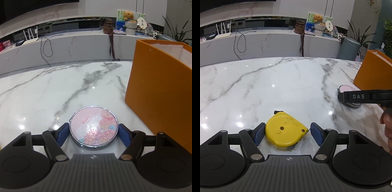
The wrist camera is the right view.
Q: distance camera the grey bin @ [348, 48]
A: 1180 mm
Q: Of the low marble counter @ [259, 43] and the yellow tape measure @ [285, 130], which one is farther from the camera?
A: The low marble counter
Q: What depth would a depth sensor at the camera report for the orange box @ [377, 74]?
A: 235 mm
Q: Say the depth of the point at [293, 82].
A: 267 mm
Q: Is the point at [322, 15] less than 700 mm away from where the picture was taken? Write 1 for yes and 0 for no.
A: 0
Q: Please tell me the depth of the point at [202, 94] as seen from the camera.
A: 188 mm
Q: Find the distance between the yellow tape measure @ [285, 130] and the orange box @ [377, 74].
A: 278 mm
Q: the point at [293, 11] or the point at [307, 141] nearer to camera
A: The point at [307, 141]
